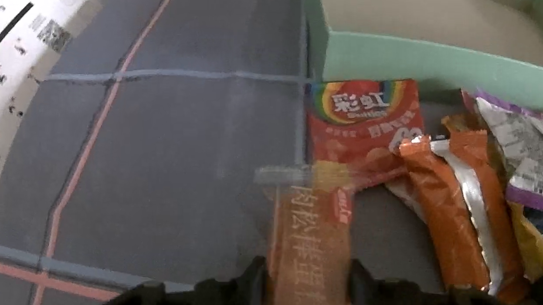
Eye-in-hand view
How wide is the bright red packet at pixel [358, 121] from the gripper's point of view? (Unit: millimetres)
72 millimetres.
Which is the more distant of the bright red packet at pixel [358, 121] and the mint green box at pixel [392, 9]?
The mint green box.
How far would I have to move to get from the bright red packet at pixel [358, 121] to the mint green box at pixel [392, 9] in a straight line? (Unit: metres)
0.188 metres.
